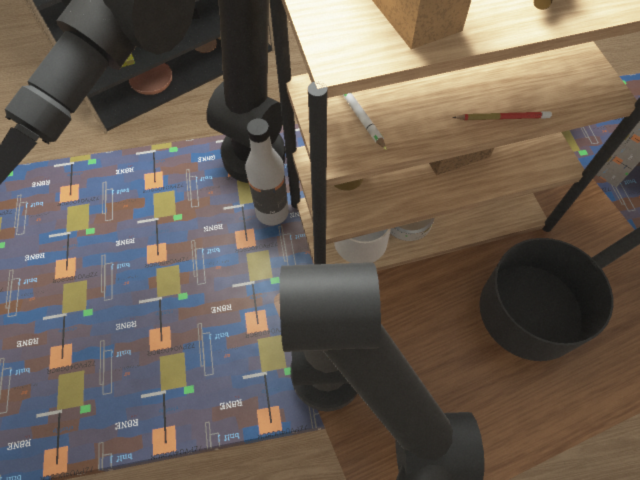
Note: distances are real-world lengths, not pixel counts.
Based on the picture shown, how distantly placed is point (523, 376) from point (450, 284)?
0.589 ft

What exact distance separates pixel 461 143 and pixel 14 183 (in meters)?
0.820

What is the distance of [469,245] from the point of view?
886mm

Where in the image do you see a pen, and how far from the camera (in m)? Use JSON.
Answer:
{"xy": [365, 119], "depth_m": 0.618}

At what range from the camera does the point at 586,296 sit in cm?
81.6

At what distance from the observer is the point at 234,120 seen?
841 millimetres

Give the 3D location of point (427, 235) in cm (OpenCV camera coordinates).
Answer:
(18.6, -0.8, 88.9)

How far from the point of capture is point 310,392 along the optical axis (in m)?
0.747

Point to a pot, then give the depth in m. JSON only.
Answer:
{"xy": [550, 296], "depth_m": 0.847}

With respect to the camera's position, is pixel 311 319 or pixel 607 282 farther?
pixel 607 282

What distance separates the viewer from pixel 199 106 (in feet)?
6.516

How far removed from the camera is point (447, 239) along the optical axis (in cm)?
88.5

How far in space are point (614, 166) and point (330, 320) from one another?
2.369 feet

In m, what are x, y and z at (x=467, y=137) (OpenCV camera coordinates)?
(0.177, -0.123, 0.618)

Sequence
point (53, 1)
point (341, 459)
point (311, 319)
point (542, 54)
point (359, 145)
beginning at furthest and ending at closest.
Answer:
point (53, 1), point (341, 459), point (542, 54), point (359, 145), point (311, 319)

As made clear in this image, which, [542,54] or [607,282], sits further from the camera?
[607,282]

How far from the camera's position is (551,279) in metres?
0.861

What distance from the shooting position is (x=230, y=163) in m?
0.939

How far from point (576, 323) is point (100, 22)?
0.784m
